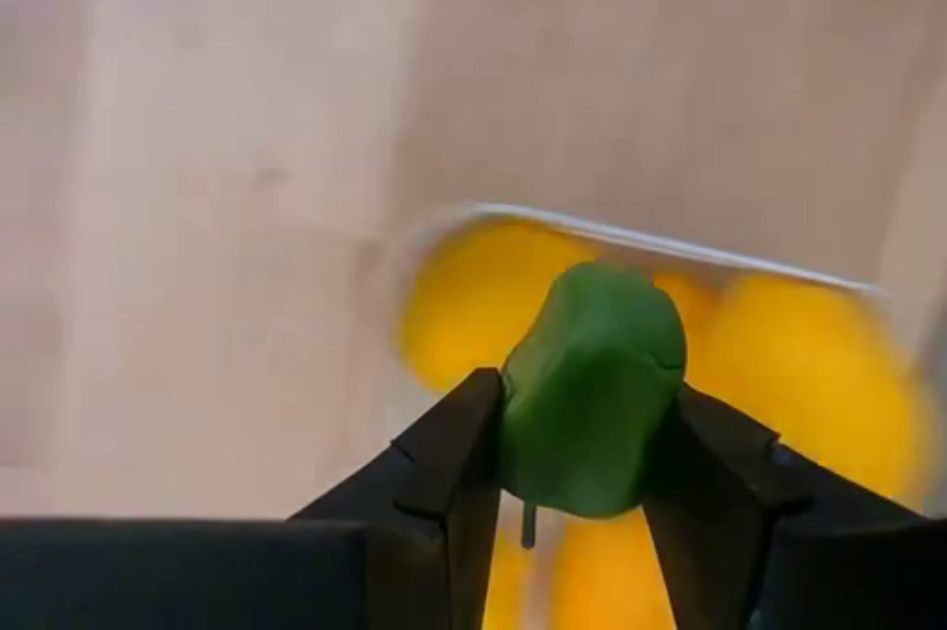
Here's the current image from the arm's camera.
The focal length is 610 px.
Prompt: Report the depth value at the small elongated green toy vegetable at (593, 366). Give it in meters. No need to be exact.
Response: roughly 0.08 m

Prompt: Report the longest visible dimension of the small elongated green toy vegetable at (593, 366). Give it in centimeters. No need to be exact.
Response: roughly 4 cm

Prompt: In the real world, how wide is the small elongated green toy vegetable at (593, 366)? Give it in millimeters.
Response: roughly 26 mm

